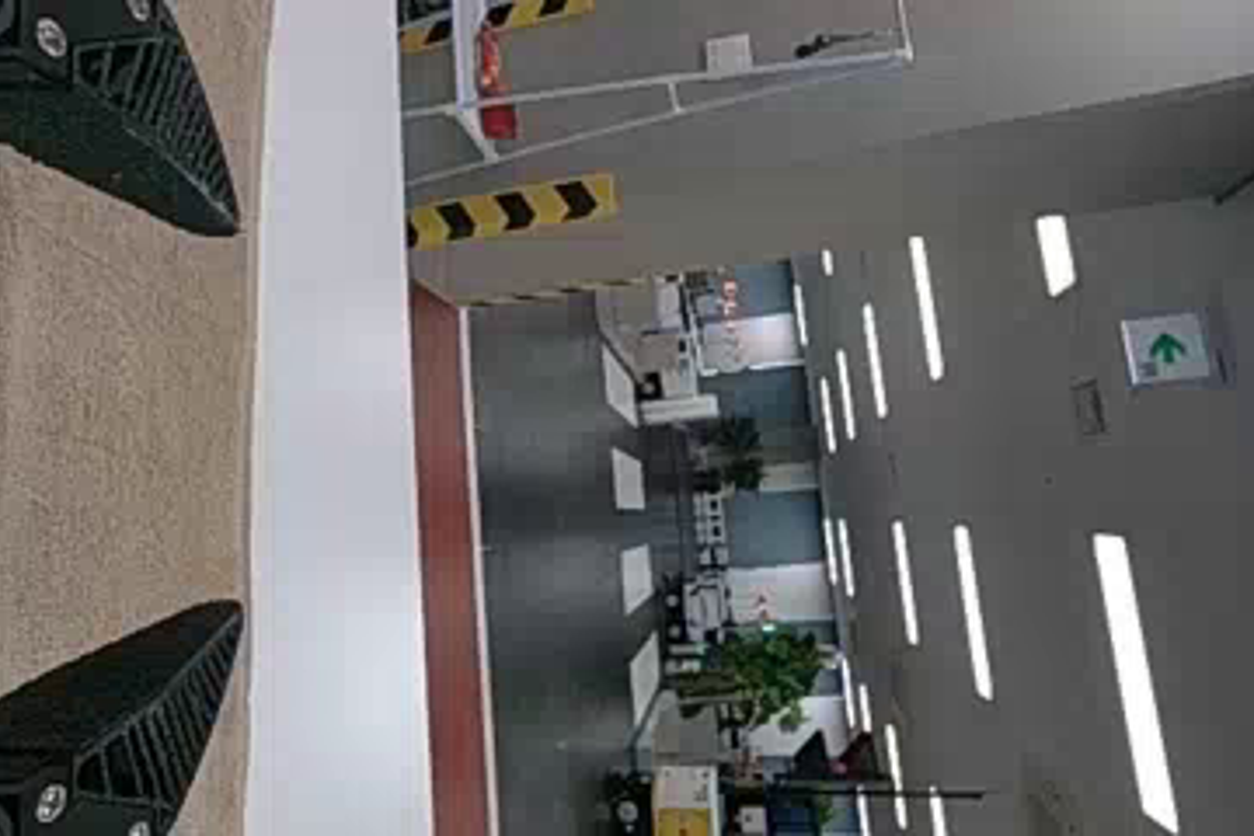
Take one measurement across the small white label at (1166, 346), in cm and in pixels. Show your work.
Actual span ≈ 21.6 cm
Opposite edges: (1163, 320), (1172, 382)
Apparent span = √((1172 - 1163)² + (382 - 320)²) = 63 px
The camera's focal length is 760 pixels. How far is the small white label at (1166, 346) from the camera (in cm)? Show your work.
Distance from the camera = focal length × actual span / apparent span = 760 × 21.6 / 63 = 260.6 cm
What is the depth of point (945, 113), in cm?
196.8
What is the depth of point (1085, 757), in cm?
401.1
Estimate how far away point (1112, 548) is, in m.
3.397
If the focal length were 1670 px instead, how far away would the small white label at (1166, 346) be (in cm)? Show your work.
Distance from the camera = focal length × actual span / apparent span = 1670 × 21.6 / 63 = 572.6 cm
